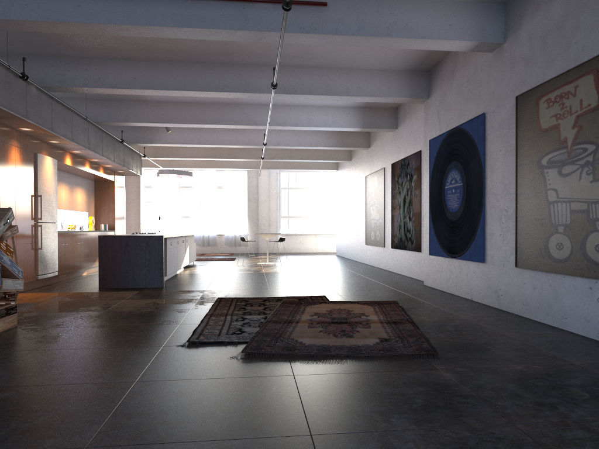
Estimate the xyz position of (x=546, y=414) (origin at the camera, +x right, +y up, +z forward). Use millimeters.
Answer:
(1283, -1020, 2950)

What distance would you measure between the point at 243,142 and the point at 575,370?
12312 millimetres

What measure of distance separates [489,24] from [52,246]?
27.9 ft

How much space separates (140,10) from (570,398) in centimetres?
594

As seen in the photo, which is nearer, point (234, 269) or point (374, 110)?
point (374, 110)

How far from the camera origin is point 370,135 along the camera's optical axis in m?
15.3

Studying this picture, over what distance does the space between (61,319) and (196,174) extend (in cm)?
1742

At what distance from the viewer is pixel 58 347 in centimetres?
467

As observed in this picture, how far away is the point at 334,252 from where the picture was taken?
23.4 meters

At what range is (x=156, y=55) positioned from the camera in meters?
8.65

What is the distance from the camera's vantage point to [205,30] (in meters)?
6.26

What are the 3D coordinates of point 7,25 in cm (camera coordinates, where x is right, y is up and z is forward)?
(-370, 247, 609)

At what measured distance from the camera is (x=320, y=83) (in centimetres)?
930

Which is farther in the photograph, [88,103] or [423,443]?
[88,103]

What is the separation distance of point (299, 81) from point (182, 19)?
3.33 m

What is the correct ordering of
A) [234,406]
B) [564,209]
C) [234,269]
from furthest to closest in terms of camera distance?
[234,269] → [564,209] → [234,406]

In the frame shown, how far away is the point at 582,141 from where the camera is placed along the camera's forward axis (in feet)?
16.8

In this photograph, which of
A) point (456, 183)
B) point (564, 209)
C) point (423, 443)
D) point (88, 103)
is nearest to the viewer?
point (423, 443)

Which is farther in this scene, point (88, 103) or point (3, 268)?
point (88, 103)

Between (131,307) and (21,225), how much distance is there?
10.3 feet

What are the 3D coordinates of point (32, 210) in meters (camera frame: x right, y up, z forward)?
(-5.10, 0.45, 9.15)

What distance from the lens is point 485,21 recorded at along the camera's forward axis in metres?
6.67

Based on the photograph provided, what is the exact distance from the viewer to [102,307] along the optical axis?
704 cm
